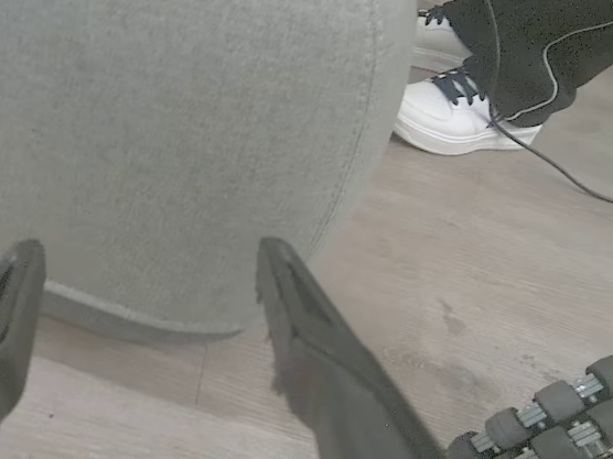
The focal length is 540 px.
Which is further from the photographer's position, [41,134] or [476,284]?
[476,284]

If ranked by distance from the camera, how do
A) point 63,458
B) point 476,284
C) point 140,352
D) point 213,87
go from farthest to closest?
point 476,284, point 140,352, point 63,458, point 213,87

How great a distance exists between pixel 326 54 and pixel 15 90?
0.447 ft

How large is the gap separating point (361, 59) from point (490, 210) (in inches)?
23.57

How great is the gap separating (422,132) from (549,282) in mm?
249

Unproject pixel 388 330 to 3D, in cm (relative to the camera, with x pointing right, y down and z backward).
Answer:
(7.5, 9.8, -57.0)

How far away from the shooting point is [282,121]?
24.1cm

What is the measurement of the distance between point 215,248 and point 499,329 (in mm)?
443

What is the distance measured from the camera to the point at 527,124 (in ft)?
2.922

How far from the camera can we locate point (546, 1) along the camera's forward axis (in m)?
0.768

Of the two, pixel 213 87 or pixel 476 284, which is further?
pixel 476 284

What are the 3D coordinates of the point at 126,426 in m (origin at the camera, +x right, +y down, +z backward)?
(-0.133, 0.148, -0.393)

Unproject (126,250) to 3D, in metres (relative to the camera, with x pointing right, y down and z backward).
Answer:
(-0.096, 0.012, -0.280)

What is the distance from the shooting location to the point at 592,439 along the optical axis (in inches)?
13.41

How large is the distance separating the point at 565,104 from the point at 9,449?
2.685 ft

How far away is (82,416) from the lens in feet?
1.254

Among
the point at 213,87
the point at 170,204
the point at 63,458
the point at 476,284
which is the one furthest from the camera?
the point at 476,284

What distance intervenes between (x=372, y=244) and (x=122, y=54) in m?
0.478

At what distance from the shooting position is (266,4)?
0.215 metres

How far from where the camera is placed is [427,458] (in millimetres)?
71

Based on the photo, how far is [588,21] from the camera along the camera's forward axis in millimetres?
755

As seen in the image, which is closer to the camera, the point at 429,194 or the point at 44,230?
the point at 44,230

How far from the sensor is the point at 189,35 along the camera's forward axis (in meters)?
0.209
